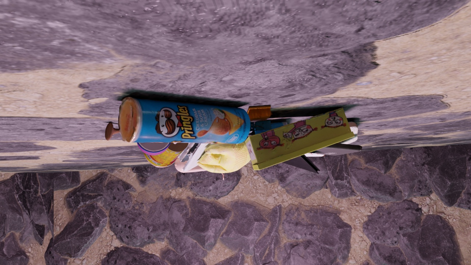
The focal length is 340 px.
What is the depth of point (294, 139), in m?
0.727
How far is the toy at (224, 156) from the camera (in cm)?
88.0
